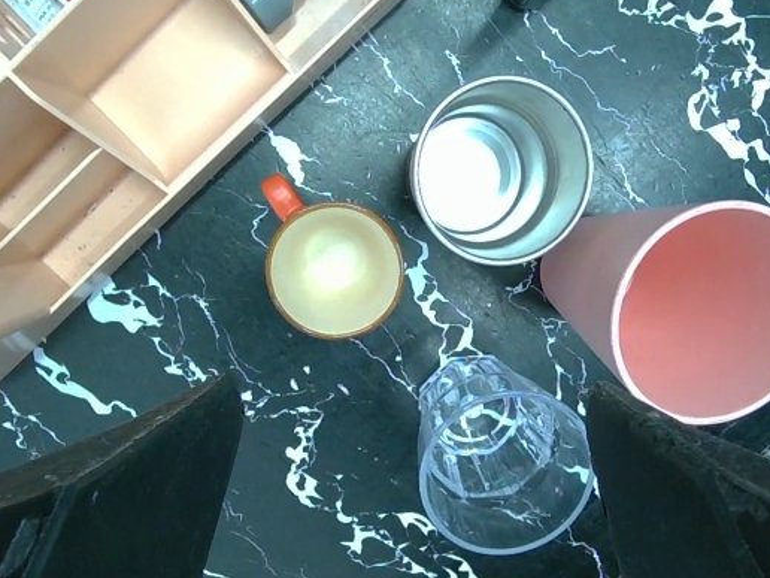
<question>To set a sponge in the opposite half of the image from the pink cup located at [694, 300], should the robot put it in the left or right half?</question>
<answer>left</answer>
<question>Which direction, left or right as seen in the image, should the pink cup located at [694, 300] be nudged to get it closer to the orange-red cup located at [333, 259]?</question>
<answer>left</answer>
